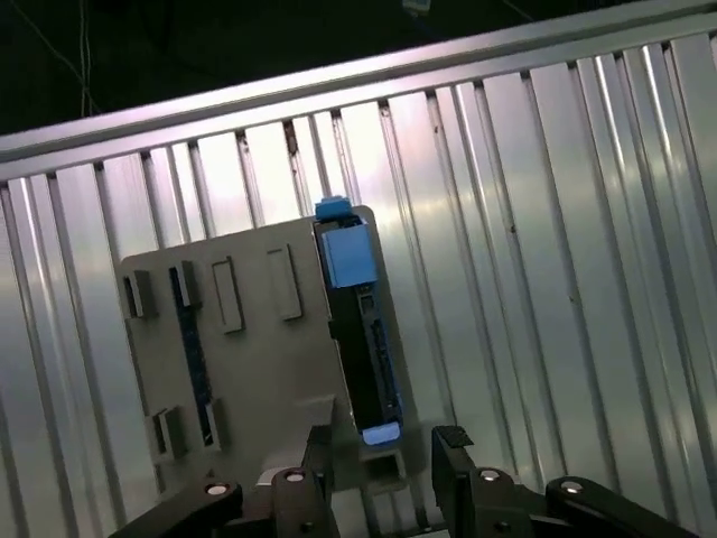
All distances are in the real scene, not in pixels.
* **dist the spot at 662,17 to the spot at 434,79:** 19.8 centimeters
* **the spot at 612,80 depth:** 36.5 centimeters
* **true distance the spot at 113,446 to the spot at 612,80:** 50.9 centimeters
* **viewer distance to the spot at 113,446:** 35.9 centimeters
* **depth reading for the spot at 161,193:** 36.4 centimeters
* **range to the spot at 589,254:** 36.2 centimeters
